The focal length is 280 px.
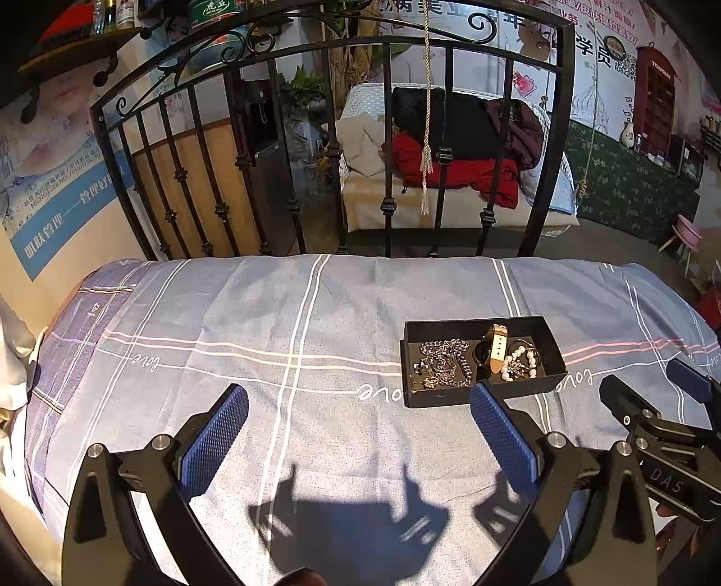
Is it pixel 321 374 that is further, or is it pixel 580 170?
pixel 580 170

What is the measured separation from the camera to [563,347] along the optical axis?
0.313 meters

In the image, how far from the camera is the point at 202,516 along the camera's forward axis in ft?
0.611

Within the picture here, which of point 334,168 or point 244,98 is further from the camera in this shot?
point 244,98

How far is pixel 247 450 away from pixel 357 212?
98.3 centimetres

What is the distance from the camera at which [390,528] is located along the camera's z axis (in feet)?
0.642

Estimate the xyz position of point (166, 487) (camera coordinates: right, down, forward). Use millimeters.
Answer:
(-50, 47, 46)

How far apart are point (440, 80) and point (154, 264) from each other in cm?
208.7

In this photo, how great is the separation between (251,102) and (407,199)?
73.4 centimetres

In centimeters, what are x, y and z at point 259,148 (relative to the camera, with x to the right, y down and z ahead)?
(-41.3, -64.3, 95.4)

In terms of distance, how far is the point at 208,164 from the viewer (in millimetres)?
556

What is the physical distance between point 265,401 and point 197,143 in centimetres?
65.1

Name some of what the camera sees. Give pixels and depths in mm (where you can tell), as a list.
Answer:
- beige strap (497,347): 278 mm
- tangled metal chain (444,363)
- black open box (443,395): 270 mm
- sheet (271,325): 371 mm
- pearl bracelet (521,363)

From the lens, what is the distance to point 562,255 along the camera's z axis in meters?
1.253

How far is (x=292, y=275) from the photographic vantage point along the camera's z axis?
44.4cm

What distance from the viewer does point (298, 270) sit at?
0.451m

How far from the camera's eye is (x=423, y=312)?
381mm

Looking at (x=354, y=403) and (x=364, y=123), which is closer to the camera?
(x=354, y=403)
